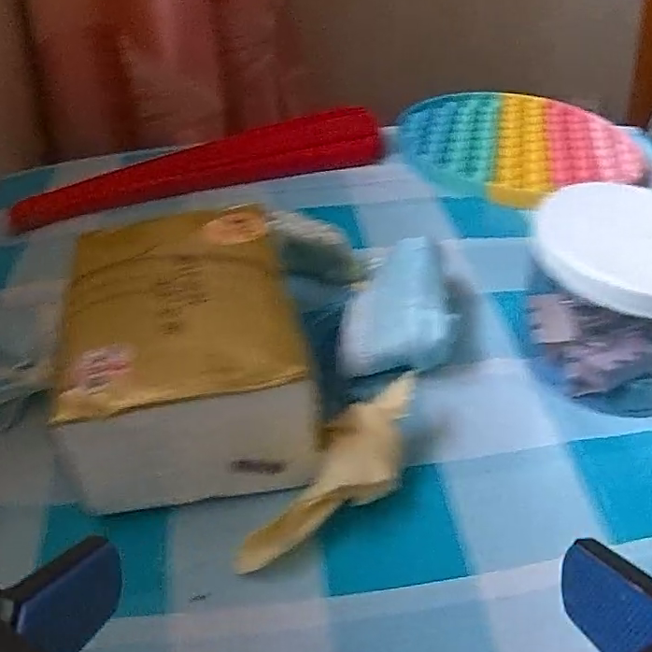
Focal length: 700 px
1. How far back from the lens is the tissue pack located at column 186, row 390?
0.235 m
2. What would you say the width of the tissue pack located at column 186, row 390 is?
0.093 m
